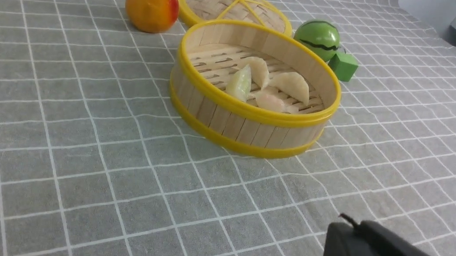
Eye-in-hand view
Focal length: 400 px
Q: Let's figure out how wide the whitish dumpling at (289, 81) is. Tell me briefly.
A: Roughly 3.1 centimetres.
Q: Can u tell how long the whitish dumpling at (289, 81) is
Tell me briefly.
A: About 5.1 centimetres.
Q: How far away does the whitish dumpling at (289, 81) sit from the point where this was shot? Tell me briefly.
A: Somewhere near 55.0 centimetres.
